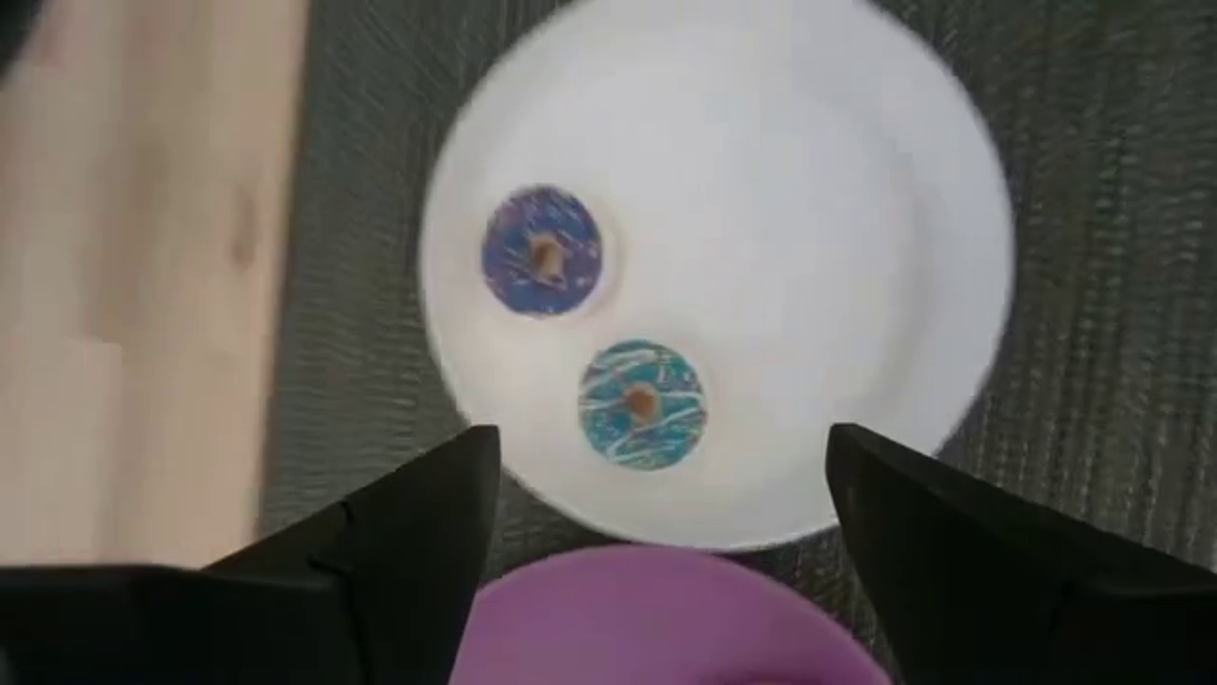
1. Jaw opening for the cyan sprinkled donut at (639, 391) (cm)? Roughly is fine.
Roughly 4 centimeters.
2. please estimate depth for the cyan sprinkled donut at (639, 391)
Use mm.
Roughly 213 millimeters.
